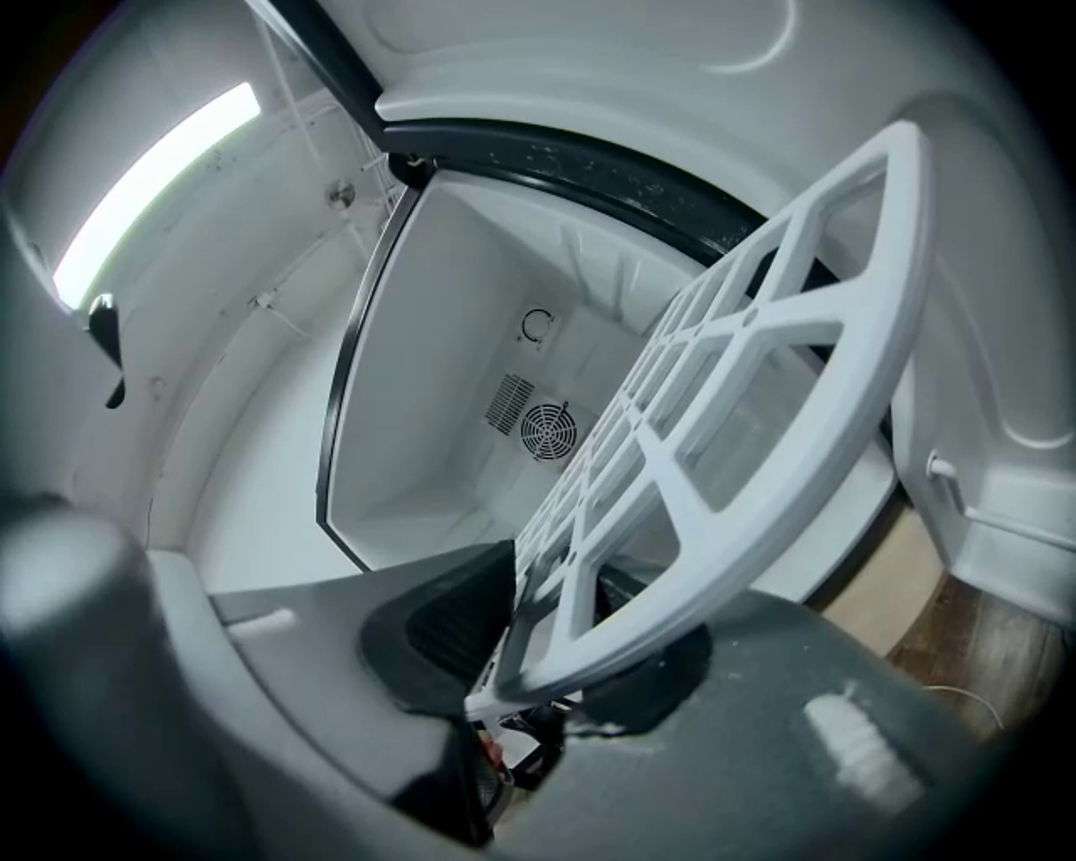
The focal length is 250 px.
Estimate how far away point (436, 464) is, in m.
0.382
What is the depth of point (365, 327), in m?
0.169
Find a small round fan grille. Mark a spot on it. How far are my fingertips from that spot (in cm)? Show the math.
Where the fingertips would meet: pixel (522, 542), depth ≈ 10.7 cm
Small round fan grille: pixel (547, 429), depth ≈ 35.1 cm
Ahead = object depth - fingertip depth = 35.1 - 10.7 = 24.4 cm
Right of the fingertips ≈ 1.9 cm
Down from the fingertips ≈ -4.4 cm
Total distance = sqrt(ahead^2 + right^2 + down^2) = sqrt(24.4^2 + 1.9^2 + (-4.4)^2) = 24.9 cm
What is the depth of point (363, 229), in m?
1.364
